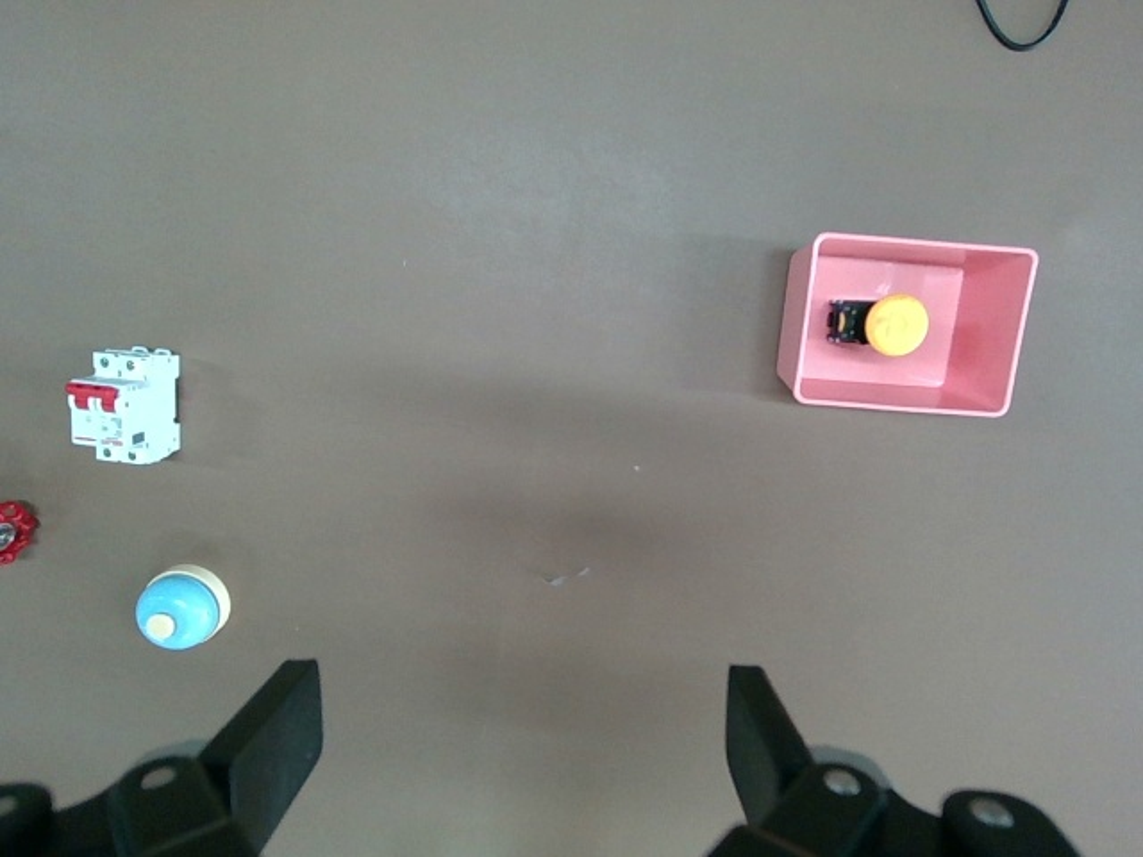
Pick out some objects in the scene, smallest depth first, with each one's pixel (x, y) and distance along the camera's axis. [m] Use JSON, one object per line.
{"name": "yellow push button", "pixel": [895, 325], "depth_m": 0.430}
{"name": "white circuit breaker", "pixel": [125, 411], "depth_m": 0.456}
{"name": "pink plastic bin", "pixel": [977, 297], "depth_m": 0.485}
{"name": "blue and white bottle", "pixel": [183, 607], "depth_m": 0.510}
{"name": "red knob", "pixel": [18, 524], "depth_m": 0.511}

